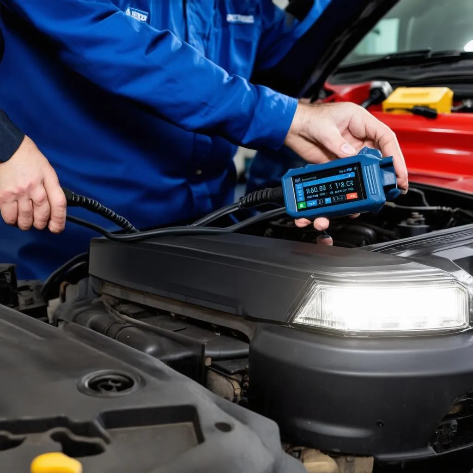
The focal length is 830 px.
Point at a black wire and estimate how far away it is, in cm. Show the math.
Position in the image: (176, 230)
Edge pixels: (68, 220), (284, 213)
Size in the image = √((284 - 68)² + (220 - 213)²) = 216 px
Physical size ≈ 36.6 cm
Distance from the camera = focal length · physical size / size in the image = 830 · 36.6 / 216 = 140.6 cm
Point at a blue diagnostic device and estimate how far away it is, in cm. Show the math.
Position in the image: (340, 186)
Edge pixels: (284, 197), (395, 175)
Size in the image = √((395 - 284)² + (197 - 175)²) = 113 px
Physical size ≈ 18.2 cm
Distance from the camera = focal length · physical size / size in the image = 830 · 18.2 / 113 = 133.7 cm
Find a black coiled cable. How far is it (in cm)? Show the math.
Position in the image: (98, 209)
Edge pixels: (62, 190), (137, 230)
Size in the image = √((137 - 62)² + (230 - 190)²) = 85 px
Physical size ≈ 14.2 cm
Distance from the camera = focal length · physical size / size in the image = 830 · 14.2 / 85 = 138.7 cm
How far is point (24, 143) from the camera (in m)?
1.330
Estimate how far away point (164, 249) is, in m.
1.345
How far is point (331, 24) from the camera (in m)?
1.799
